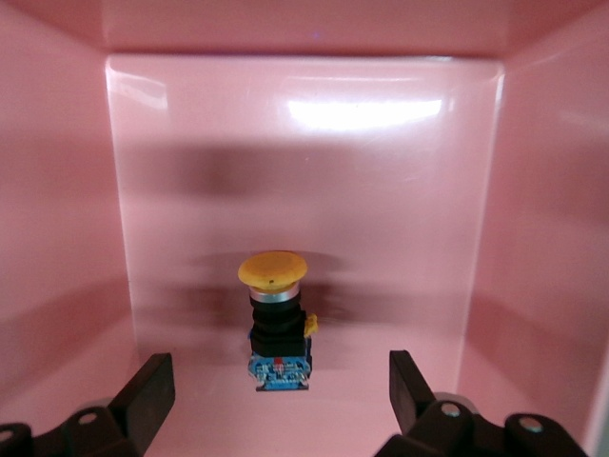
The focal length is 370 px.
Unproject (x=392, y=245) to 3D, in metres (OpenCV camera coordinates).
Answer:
(0.052, 0.009, 0.222)

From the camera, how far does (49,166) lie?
174 mm

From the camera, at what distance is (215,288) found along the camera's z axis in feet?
0.77

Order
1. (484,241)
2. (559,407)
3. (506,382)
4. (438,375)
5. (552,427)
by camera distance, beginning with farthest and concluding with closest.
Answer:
(438,375) → (484,241) → (506,382) → (559,407) → (552,427)

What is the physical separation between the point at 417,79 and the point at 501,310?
131 mm

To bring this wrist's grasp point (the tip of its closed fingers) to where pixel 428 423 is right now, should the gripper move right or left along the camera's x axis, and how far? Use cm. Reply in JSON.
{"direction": "right", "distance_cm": 4.4}

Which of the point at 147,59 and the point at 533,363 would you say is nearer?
the point at 533,363

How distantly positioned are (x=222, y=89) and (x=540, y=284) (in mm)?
187

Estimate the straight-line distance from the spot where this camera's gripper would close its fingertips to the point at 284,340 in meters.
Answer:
0.05

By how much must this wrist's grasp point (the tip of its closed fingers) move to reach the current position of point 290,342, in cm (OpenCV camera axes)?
(0.2, 0.5, 4.7)

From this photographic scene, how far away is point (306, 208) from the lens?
0.717ft

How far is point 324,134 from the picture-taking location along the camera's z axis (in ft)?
0.68

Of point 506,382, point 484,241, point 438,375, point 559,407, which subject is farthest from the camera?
point 438,375

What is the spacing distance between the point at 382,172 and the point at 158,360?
148mm

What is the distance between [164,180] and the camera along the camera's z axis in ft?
0.71

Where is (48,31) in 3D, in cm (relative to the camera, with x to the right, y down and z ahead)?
(-11.2, -8.6, 15.8)

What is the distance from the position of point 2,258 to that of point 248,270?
0.11 meters

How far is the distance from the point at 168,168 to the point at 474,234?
0.18 m

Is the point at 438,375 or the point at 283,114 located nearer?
the point at 283,114

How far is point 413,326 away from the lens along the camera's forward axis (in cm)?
23.5

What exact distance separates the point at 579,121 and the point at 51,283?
9.54 inches

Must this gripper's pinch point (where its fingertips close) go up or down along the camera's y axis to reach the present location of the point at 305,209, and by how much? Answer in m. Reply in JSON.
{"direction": "up", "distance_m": 0.072}

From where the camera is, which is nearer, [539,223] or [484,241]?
[539,223]

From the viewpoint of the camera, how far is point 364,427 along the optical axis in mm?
256

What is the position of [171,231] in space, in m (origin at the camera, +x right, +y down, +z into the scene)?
(-0.083, 0.001, 0.225)

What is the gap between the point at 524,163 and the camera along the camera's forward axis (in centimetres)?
17.6

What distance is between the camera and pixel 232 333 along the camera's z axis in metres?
0.24
